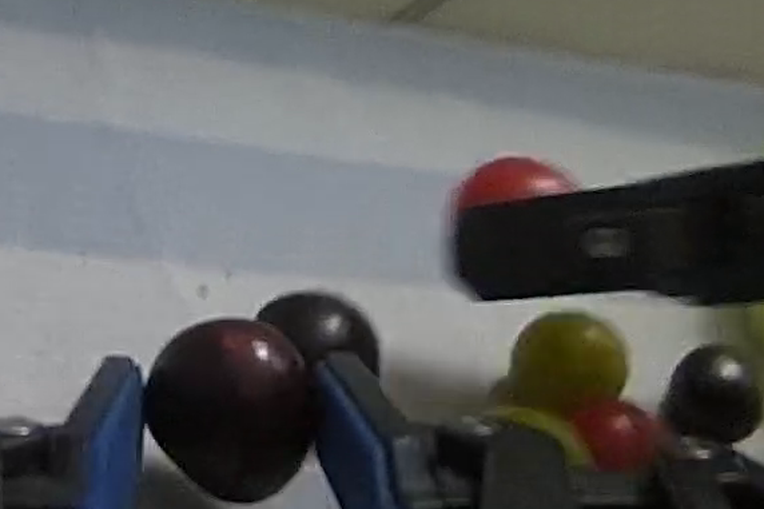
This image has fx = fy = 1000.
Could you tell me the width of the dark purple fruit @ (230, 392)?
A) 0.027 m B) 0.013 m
A
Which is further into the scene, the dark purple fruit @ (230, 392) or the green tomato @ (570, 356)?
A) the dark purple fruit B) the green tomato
B
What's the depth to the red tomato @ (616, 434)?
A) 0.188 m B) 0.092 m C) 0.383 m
A
